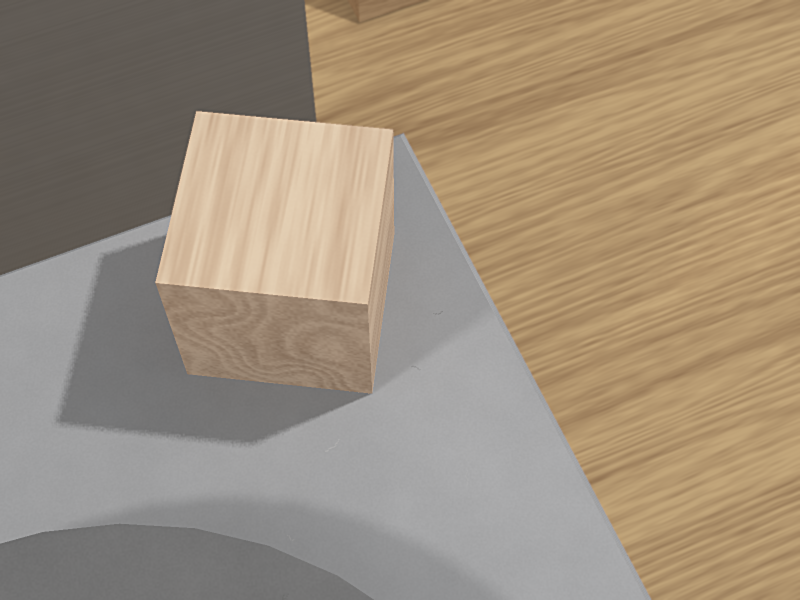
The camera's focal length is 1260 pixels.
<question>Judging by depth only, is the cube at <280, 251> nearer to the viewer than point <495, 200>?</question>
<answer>yes</answer>
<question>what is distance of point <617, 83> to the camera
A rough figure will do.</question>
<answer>about 1440 mm</answer>
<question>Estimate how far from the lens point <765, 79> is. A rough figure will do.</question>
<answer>about 1443 mm</answer>
